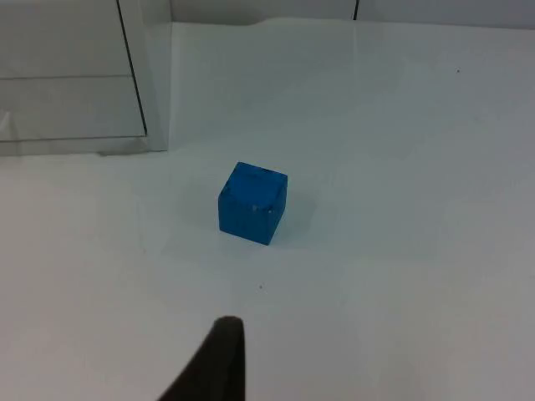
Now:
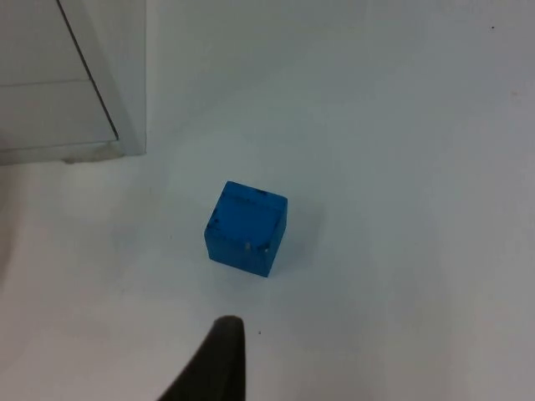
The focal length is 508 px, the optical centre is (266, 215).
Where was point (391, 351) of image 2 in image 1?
[374, 304]
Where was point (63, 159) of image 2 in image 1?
[98, 152]
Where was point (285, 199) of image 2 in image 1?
[285, 175]
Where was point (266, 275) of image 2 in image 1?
[267, 243]
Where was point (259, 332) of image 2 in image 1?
[260, 287]
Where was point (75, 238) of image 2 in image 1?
[105, 211]
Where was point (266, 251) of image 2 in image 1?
[269, 212]
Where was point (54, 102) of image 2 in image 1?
[100, 95]
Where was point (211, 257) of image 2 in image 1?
[220, 228]
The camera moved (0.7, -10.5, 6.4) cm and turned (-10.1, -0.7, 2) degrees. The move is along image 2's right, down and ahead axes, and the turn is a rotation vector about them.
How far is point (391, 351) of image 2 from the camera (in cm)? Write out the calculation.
Same point in image 1: (374, 304)
Lens distortion: small
With the camera's turn undone = (374, 304) rotated by (10.1, 0.7, -2) degrees = (380, 210)
Disparity in y = 210 − 351 = -141 px
Pixels from centre = 210 − 215 = -5 px
Depth = (focal length × move down − pixels from centre × move ahead) ÷ disparity = (508 × (-10.5) − (-5) × 6.4) ÷ (-141) = (-5334 − (-32)) ÷ (-141) = -5302 ÷ (-141) = 37.6 cm
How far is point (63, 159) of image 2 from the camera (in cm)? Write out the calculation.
Same point in image 1: (98, 152)
Lens distortion: small
With the camera's turn undone = (98, 152) rotated by (10.1, 0.7, -2) degrees = (95, 65)
Disparity in y = 65 − 159 = -94 px
Pixels from centre = 65 − 215 = -150 px
Depth = (focal length × move down − pixels from centre × move ahead) ÷ disparity = (508 × (-10.5) − (-150) × 6.4) ÷ (-94) = (-5334 − (-960)) ÷ (-94) = -4374 ÷ (-94) = 46.5 cm
